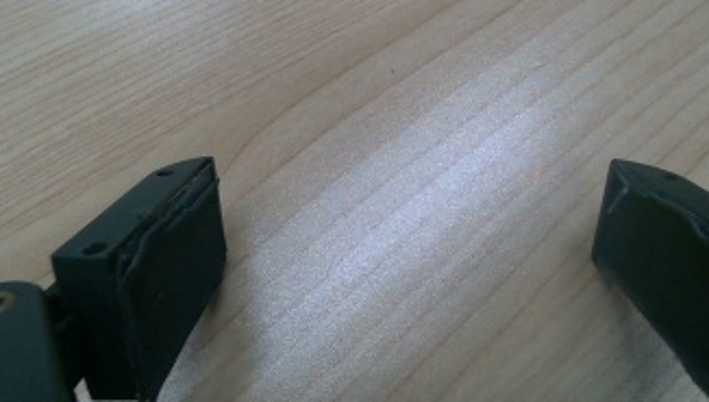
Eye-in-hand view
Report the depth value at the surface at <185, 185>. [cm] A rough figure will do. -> Approx. 8 cm
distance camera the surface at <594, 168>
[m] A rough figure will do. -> Approx. 0.11 m
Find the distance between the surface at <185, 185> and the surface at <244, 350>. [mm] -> Approx. 37 mm
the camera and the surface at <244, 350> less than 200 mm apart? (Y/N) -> Y
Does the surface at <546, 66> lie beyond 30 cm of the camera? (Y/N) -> N
